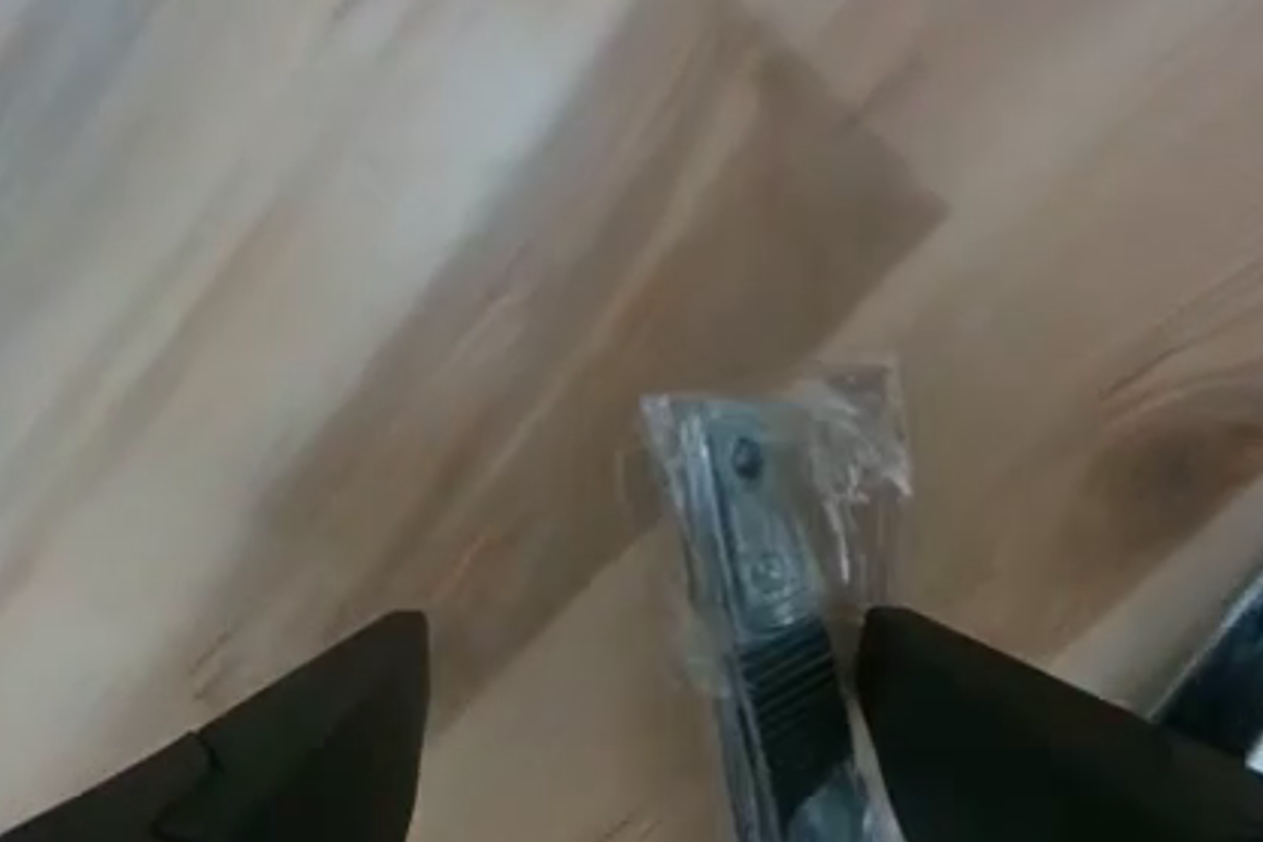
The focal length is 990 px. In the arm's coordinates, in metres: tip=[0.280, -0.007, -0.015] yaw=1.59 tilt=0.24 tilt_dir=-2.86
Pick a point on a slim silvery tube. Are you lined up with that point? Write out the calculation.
Slim silvery tube: at (767, 580)
Going straight down, the gripper lands at: (663, 646)
Offset right in the image ≈ 0.011 m
Offset up in the image ≈ 0.009 m
Image right, in the arm's axes = (cos(yaw), sin(yaw)) = (cos(1.59), sin(1.59)) = (-0.019, 1.000)
Image up, in the arm's axes = (-sin(yaw), cos(yaw)) = (-1.000, -0.019)
Move = offset right × image right + offset up × image up = 0.011 × (-0.019, 1.000) + 0.009 × (-1.000, -0.019) = (-0.009, 0.011) m
Target = tip + move = (0.280, -0.007) + (-0.009, 0.011) = (0.271, 0.004) m
Length of the move = √((-0.009)² + 0.011²) = 0.014 m
Lined up (within 0.02 m)? 0.014 < 0.02, so yes
